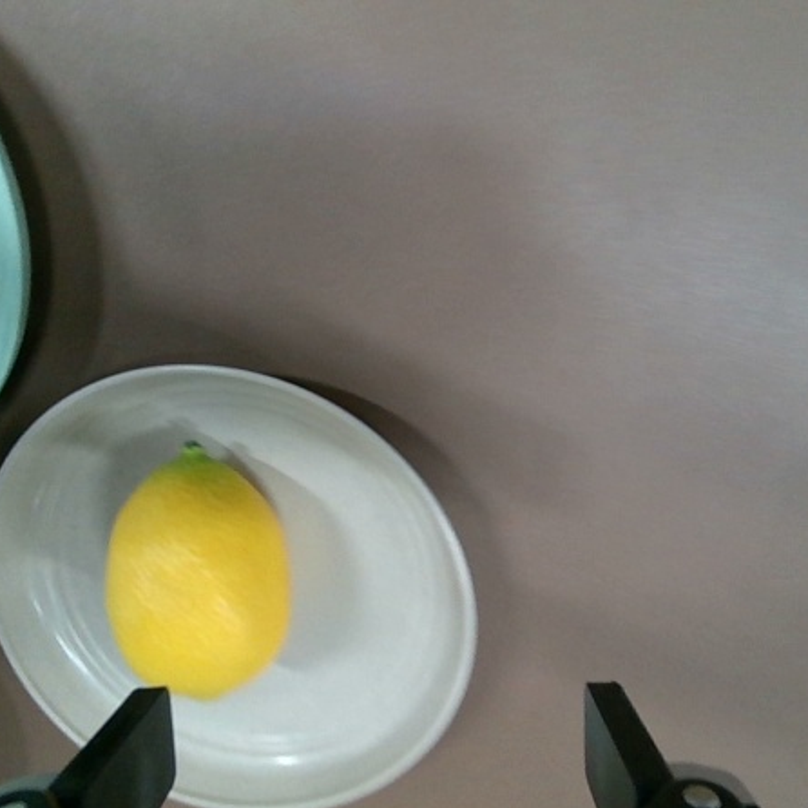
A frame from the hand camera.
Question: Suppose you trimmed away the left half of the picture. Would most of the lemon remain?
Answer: no

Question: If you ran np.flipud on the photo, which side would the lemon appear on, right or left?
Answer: left

